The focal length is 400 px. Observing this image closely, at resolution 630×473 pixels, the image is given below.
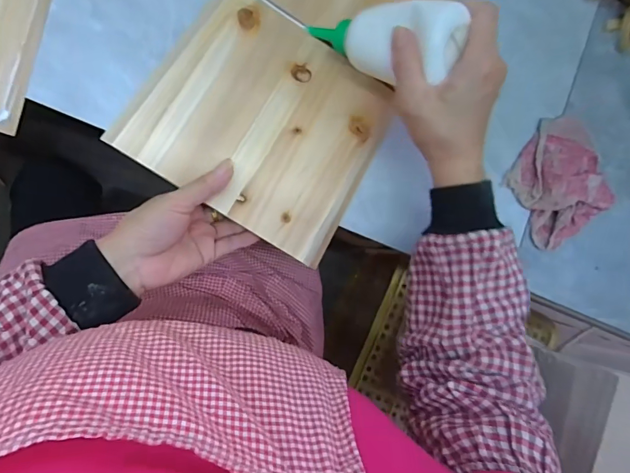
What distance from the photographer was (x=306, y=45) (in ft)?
1.31

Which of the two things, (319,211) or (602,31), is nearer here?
(319,211)

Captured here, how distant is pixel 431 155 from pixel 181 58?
9.75 inches

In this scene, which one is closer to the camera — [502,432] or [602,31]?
[502,432]

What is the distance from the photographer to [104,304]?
1.058 feet

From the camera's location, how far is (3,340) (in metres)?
0.27

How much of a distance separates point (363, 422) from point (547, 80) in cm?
44.0

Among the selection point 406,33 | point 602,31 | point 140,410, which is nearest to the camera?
point 140,410

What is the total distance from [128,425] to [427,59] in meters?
0.31

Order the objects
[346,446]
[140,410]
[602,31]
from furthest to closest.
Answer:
[602,31] > [346,446] > [140,410]

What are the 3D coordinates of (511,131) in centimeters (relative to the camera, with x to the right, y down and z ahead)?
(22.4, -12.0, 46.6)

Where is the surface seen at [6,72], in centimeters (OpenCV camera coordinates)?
(-27.4, -14.6, 35.6)

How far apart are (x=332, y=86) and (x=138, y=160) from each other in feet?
0.66

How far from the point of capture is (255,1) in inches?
15.49

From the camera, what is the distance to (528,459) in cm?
27.0

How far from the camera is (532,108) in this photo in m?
0.47

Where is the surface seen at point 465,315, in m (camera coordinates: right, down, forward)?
(0.123, 0.064, 0.332)

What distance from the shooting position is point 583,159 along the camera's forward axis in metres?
0.45

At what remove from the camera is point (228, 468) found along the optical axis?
6.94 inches

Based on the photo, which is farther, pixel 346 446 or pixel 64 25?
pixel 64 25

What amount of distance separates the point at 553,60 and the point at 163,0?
43.7 cm

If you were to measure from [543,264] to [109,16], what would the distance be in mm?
524

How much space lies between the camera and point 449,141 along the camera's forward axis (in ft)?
1.07
